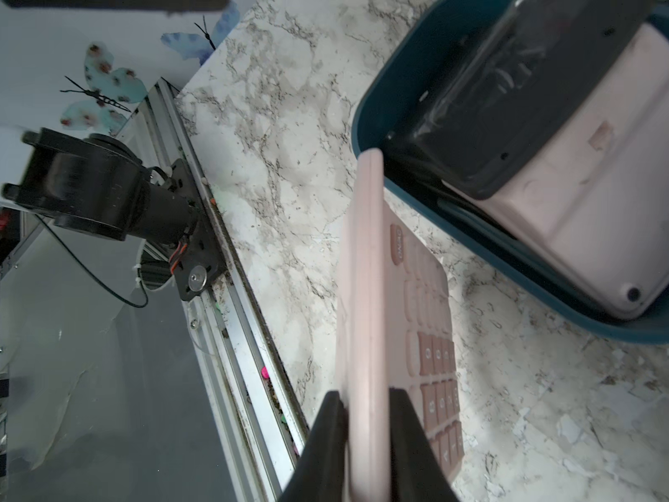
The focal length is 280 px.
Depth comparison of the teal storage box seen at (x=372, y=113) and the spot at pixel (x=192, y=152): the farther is the spot at pixel (x=192, y=152).
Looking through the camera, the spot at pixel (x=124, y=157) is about 0.292 m away.
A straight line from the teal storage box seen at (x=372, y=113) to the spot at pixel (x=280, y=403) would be 0.261 m long.
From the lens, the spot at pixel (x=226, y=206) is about 0.380 m away.
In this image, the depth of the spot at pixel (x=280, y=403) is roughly 0.275 m.
